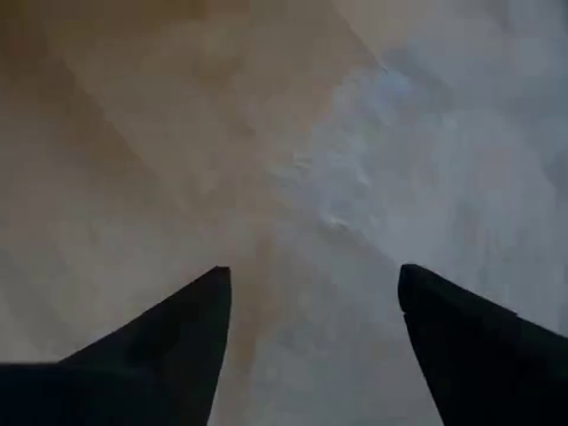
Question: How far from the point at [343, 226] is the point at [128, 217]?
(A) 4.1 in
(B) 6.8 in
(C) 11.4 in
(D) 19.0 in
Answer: A

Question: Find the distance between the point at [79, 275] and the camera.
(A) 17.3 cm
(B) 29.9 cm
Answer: A

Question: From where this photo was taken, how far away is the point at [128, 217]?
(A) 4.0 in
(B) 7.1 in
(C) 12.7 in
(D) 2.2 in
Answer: B

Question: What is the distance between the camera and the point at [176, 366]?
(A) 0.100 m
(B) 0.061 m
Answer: B

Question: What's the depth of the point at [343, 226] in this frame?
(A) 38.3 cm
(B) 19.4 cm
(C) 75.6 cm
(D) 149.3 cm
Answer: B

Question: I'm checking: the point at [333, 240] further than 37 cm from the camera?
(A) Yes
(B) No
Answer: B

